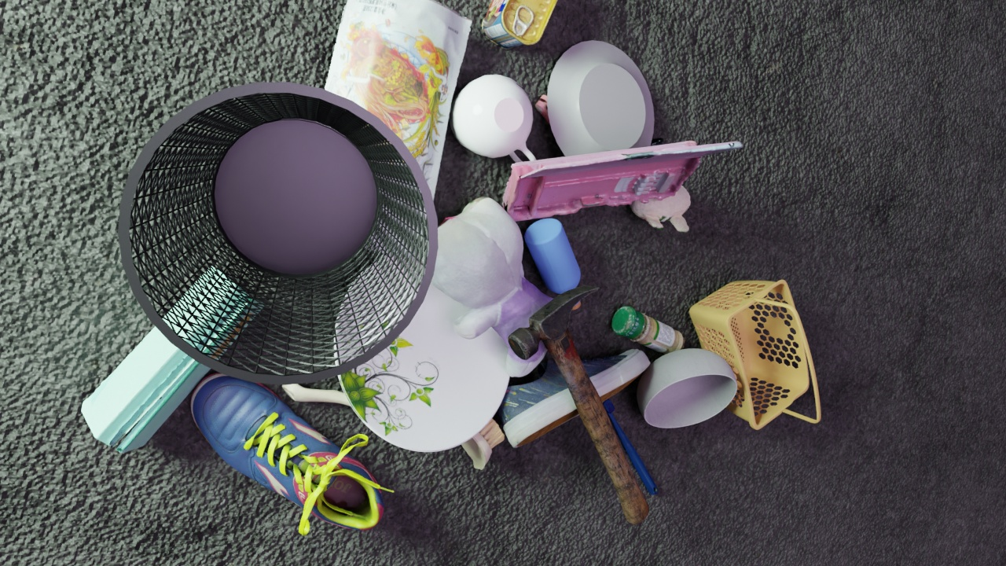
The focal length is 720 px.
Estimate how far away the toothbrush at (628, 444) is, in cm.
101.6
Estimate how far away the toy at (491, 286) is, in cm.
82.8
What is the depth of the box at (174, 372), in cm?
70.9
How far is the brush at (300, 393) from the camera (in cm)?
82.9
